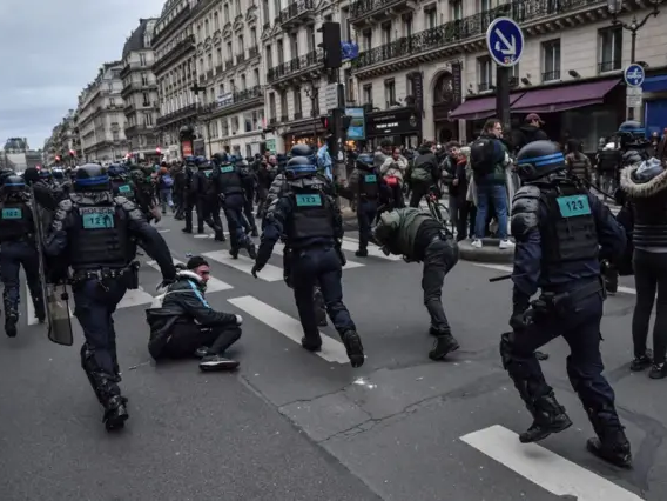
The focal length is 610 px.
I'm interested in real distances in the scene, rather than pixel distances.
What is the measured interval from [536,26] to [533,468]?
2322cm

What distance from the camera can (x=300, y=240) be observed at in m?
5.24

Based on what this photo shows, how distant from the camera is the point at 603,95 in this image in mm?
20409

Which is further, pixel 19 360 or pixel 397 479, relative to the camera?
pixel 19 360

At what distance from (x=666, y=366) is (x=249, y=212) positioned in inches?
343

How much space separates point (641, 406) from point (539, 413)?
1108 mm

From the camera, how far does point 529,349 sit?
11.1ft

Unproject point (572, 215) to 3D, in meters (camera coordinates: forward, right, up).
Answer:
(3.25, 1.27, 0.18)

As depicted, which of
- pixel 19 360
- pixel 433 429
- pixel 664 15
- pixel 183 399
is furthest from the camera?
pixel 664 15

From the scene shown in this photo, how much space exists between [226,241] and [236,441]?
9.46 m

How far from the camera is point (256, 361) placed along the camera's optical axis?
5.41m

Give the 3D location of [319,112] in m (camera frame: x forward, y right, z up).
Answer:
(39.77, -0.87, 8.94)

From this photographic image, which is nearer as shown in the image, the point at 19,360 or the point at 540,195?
the point at 540,195

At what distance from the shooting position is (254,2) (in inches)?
1847

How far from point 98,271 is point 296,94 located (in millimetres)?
40068

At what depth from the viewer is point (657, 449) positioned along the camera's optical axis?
3494 mm

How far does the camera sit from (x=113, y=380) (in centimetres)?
427

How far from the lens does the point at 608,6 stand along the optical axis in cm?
1853

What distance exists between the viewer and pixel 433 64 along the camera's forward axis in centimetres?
2905

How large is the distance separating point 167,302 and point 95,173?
161 centimetres

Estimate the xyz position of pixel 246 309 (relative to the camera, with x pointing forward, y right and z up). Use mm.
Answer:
(7261, -1032, -700)

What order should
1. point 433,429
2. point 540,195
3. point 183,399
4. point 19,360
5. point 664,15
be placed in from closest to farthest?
1. point 540,195
2. point 433,429
3. point 183,399
4. point 19,360
5. point 664,15

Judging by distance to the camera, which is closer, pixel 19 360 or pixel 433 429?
pixel 433 429
